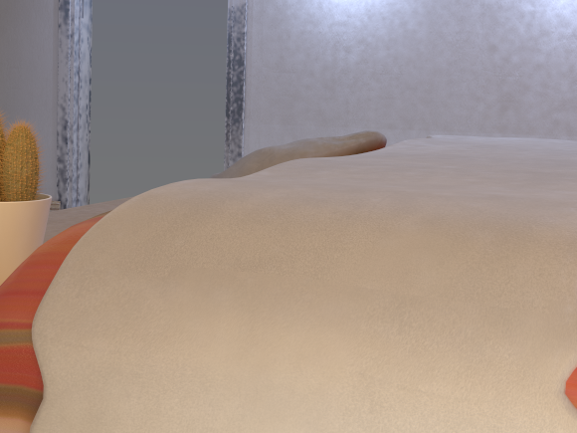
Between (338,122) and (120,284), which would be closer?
(120,284)

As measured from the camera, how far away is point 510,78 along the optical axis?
143 inches

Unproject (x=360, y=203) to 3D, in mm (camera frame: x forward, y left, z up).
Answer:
(869, -71, 13)

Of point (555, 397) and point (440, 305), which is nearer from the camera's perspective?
point (555, 397)

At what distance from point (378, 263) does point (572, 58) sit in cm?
304

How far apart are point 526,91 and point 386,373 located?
311 centimetres

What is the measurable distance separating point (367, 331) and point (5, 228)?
0.79 m

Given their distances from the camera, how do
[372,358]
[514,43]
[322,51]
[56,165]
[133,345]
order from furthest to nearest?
1. [56,165]
2. [322,51]
3. [514,43]
4. [133,345]
5. [372,358]

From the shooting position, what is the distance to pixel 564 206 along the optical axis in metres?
0.86

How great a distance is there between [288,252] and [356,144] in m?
1.13

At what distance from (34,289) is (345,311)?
12.3 inches

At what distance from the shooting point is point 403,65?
378 centimetres

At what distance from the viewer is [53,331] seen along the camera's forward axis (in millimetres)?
803

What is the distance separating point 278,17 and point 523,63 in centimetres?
111

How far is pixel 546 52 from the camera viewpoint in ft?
11.7

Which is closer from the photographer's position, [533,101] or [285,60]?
[533,101]

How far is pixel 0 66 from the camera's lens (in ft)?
14.9

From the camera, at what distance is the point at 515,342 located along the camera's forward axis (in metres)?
0.69

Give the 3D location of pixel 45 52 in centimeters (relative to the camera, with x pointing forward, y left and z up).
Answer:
(443, 124, 83)

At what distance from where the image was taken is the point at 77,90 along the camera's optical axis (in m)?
4.41

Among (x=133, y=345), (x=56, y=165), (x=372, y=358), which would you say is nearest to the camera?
(x=372, y=358)

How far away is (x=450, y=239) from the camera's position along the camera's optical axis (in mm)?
781

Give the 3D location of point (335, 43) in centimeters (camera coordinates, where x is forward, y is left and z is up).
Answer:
(388, -21, 77)
